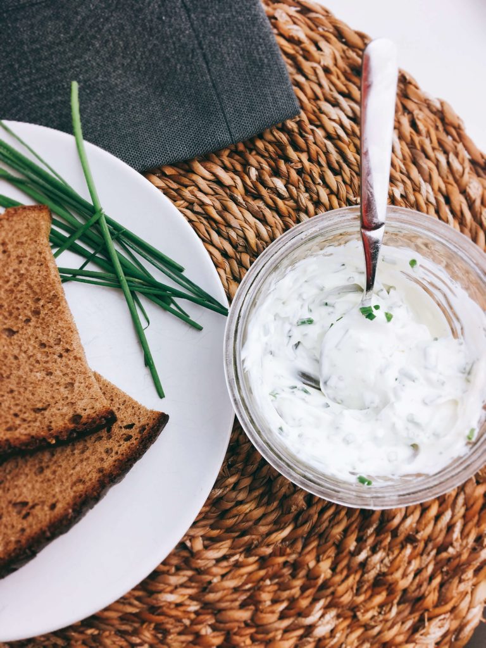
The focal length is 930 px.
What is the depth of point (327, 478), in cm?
34.8
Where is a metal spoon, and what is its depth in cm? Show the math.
Pixel: (374, 157)
Endpoints: (319, 388), (386, 41)
Size in pixels = sqrt((386 - 319)^2 + (388 - 41)^2) = 353 px
Actual size: about 12.0 cm
Distance = focal length * actual size / size in pixels = 930 * 12.0 / 353 = 31.6 cm
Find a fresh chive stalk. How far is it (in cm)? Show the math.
Pixel: (107, 234)
Endpoints: (73, 81), (161, 397)
Size in pixels = sqrt((161 - 73)^2 + (397 - 81)^2) = 328 px
Actual size: about 13.0 cm
Distance = focal length * actual size / size in pixels = 930 * 13.0 / 328 = 36.9 cm
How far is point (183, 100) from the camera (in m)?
0.387
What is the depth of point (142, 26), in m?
0.385
